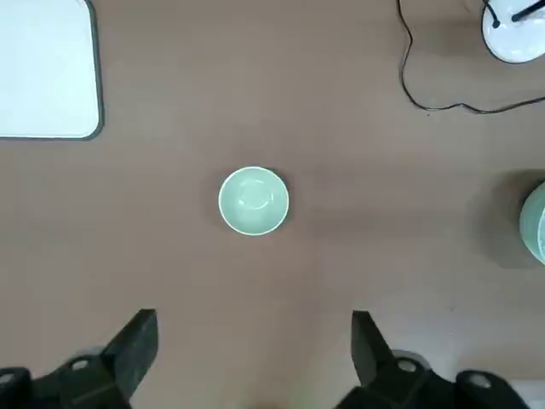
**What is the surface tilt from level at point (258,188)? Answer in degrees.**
10

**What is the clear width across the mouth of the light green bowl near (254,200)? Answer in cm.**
10.9

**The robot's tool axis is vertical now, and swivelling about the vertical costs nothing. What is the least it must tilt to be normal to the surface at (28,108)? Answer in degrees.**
1

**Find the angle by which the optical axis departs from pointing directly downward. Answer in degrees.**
11

